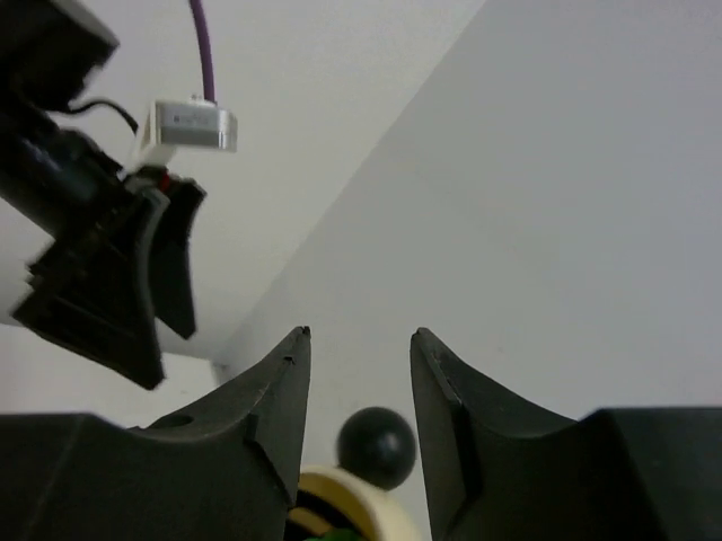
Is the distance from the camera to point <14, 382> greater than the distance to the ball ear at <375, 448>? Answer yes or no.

Yes

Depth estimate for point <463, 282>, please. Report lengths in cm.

Approximately 67.7 cm

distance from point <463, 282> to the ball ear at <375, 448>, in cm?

Approximately 36.3 cm

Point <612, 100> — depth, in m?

Approximately 0.607 m

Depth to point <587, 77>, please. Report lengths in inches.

Approximately 25.3 in

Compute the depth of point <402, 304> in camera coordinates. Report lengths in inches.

Approximately 29.1 in

